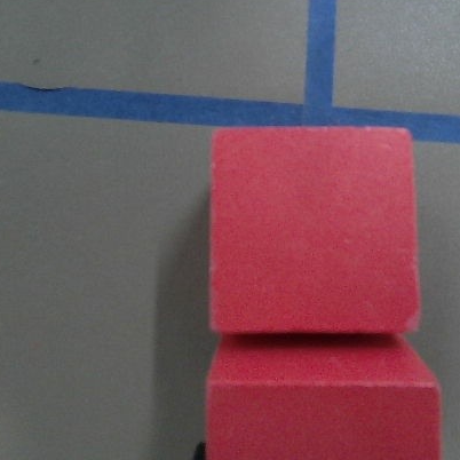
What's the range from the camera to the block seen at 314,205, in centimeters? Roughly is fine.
13 centimeters
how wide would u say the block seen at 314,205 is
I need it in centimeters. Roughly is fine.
5 centimeters
